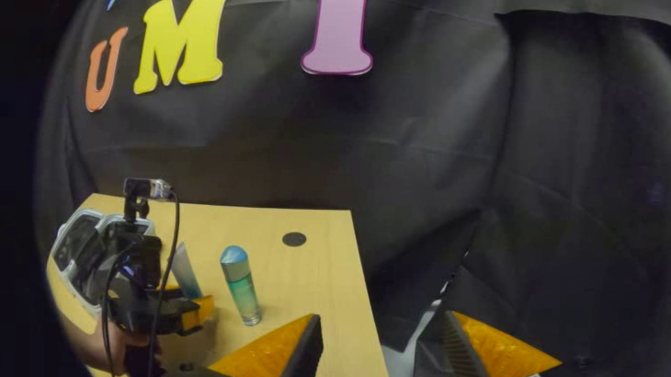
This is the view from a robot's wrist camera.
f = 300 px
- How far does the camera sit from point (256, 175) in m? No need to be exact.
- 0.81 m from the camera.
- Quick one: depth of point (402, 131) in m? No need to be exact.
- It's about 0.78 m away.
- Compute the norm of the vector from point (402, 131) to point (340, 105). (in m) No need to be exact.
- approx 0.18 m
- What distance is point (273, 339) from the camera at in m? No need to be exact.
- Around 0.11 m.
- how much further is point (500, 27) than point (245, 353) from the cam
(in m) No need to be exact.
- I'd say 0.55 m.
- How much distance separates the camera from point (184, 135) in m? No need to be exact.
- Roughly 0.75 m from the viewpoint.
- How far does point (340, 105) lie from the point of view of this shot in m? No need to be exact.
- 0.74 m.
